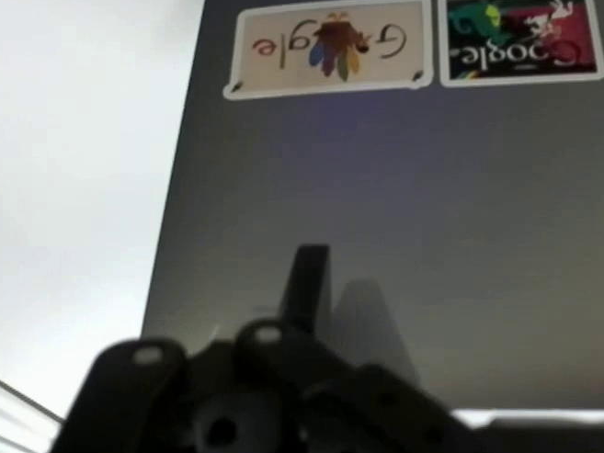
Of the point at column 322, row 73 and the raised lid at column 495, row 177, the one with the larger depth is the point at column 322, row 73.
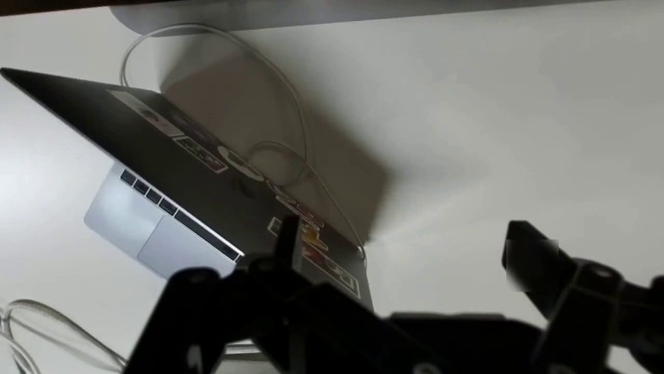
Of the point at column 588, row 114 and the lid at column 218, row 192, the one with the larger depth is the point at column 588, row 114.
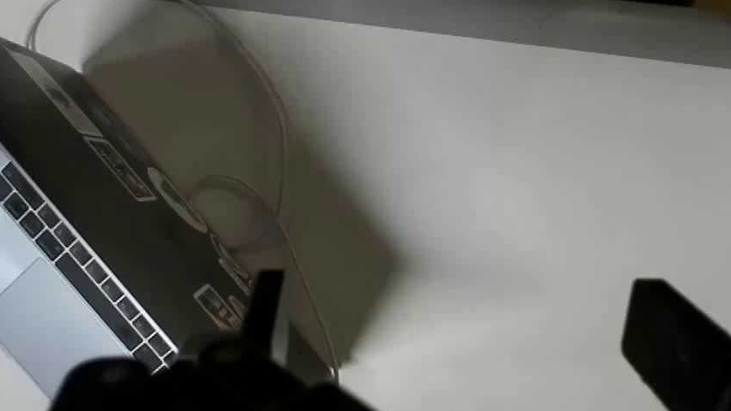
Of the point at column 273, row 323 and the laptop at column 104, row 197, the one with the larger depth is the laptop at column 104, row 197.
